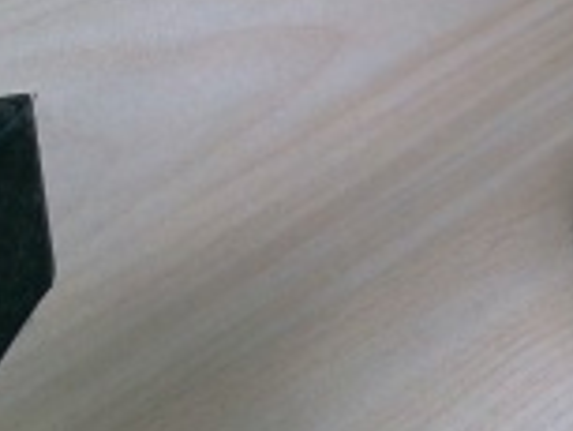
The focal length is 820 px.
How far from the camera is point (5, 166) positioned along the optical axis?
89 millimetres

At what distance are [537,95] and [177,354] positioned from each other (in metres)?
0.103

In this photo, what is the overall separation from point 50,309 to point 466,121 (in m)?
0.097

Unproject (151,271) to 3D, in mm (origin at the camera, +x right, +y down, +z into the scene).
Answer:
(-25, 10, 164)

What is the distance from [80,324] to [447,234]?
0.253 ft

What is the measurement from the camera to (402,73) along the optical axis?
0.609ft

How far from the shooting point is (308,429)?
16.2cm

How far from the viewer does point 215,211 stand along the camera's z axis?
0.555 ft

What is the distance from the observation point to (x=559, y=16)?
199 mm

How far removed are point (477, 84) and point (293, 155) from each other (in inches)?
1.94

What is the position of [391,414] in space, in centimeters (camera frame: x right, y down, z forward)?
(2.1, 3.9, 16.6)

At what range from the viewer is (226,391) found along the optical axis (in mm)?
161

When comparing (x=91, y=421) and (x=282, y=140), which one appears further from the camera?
(x=282, y=140)

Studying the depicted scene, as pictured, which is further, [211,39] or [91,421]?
[211,39]

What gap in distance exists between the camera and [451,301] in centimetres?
17.4

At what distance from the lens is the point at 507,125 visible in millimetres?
188

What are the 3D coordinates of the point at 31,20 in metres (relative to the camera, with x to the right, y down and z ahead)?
(-0.052, -0.040, 0.171)

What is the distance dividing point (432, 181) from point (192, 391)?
67 millimetres

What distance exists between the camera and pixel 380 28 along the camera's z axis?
187 mm

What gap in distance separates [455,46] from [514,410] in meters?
0.084
